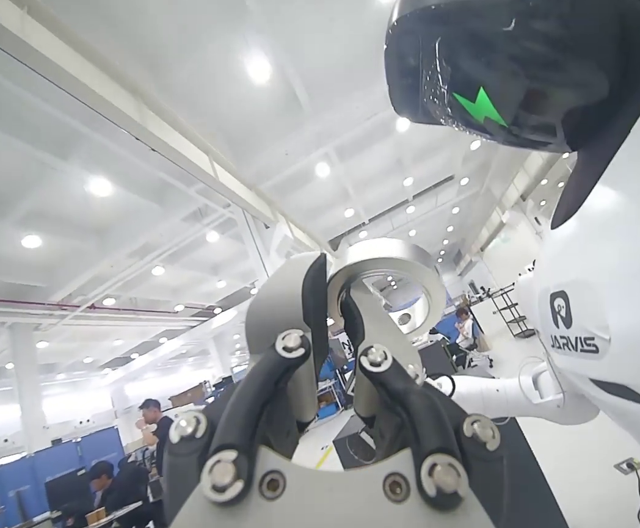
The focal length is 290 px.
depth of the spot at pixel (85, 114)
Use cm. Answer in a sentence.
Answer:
The range from the camera to the spot at pixel (85, 114) is 352.5 centimetres.
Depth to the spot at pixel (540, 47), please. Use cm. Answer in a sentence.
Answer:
The spot at pixel (540, 47) has a depth from the camera of 22.2 centimetres.
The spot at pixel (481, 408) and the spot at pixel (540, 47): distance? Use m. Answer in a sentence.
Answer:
A string stretched from the spot at pixel (481, 408) to the spot at pixel (540, 47) would measure 0.627 metres.
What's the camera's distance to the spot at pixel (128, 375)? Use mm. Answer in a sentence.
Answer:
Looking through the camera, the spot at pixel (128, 375) is about 7613 millimetres away.
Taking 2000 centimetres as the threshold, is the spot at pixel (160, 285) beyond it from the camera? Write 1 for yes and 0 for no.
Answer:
0
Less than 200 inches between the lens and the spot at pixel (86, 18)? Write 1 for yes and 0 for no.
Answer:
1
